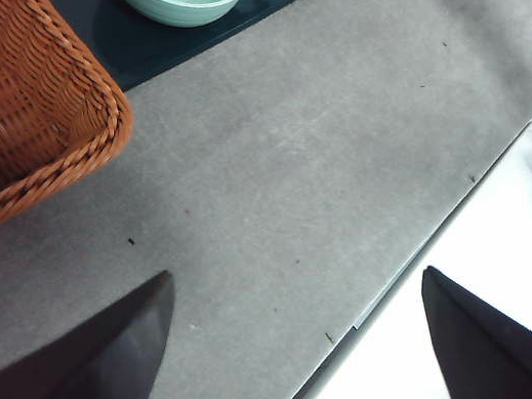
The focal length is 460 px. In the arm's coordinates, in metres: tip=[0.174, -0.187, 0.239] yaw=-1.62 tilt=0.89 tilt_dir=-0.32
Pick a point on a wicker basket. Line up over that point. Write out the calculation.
Wicker basket: at (53, 110)
Spot straight below the gripper: (195, 364)
Error right in the picture ~ -0.116 m
Error up in the picture ~ 0.153 m
Picture right, in the arm's axes = (cos(yaw), sin(yaw)) = (cos(-1.62), sin(-1.62)) = (-0.049, -0.999)
Picture up, in the arm's axes = (-sin(yaw), cos(yaw)) = (0.999, -0.049)
Move = error right * picture right + error up * picture up = -0.116 * (-0.049, -0.999) + 0.153 * (0.999, -0.049) = (0.159, 0.108) m
New position = tip + move = (0.174, -0.187) + (0.159, 0.108) = (0.333, -0.079) m
Length of the move = sqrt(0.159**2 + 0.108**2) = 0.192 m
Already lined up (within 0.02 m)? 0.192 >= 0.02, so no
